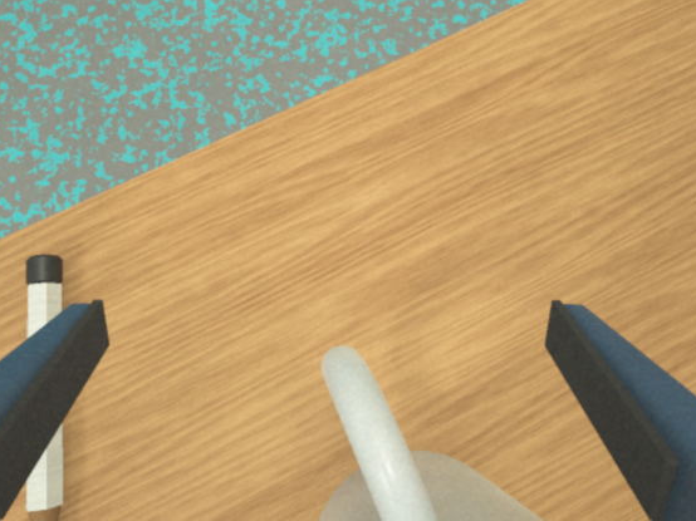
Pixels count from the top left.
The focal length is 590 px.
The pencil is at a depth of 17 cm.
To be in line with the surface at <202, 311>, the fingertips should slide 4 cm to the left.
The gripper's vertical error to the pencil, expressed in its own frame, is 8 cm down.
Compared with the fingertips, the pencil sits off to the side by 8 cm to the left.
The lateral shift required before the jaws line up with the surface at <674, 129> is 12 cm to the right.
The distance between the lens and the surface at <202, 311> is 19 cm.
